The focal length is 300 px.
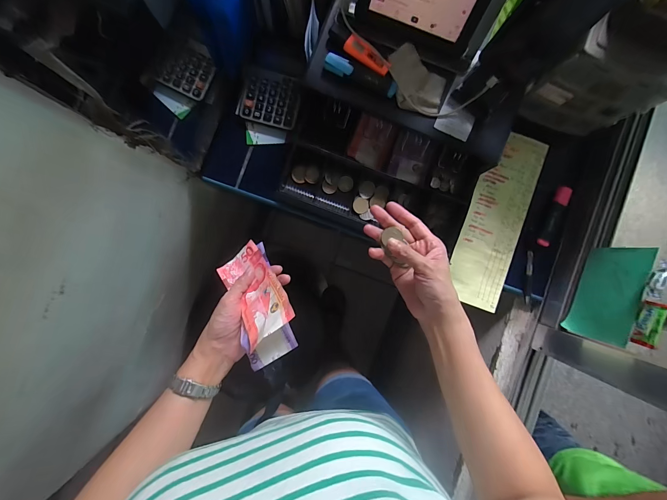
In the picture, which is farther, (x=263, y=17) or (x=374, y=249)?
(x=263, y=17)

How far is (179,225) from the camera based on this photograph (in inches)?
22.18

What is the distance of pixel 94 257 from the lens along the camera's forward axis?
14.50 inches

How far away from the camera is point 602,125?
0.532m

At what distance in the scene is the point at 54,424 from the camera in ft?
1.332

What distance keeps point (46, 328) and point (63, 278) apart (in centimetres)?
6.0

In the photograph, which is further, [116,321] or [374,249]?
[116,321]

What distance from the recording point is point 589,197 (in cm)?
55.2

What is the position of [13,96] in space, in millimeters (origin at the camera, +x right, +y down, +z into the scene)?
(-247, -119, 232)

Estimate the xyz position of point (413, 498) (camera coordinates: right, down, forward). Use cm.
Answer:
(5.0, 15.6, 18.9)

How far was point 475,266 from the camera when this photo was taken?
1.857 ft

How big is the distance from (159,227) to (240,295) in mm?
222

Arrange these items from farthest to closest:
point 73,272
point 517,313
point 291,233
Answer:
point 291,233
point 517,313
point 73,272

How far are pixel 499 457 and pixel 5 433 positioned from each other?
526 millimetres

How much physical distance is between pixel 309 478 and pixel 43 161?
343 mm

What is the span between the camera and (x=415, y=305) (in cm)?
36.3

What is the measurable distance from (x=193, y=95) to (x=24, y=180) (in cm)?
34.6

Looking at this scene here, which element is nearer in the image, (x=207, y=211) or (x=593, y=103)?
(x=593, y=103)

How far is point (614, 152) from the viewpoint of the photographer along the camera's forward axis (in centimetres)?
53.6

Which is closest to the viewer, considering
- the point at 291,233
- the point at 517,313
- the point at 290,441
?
the point at 290,441

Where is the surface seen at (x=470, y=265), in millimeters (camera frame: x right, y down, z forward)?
(258, 29, 567)

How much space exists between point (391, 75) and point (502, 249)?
1.212 ft

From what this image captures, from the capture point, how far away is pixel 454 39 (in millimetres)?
440
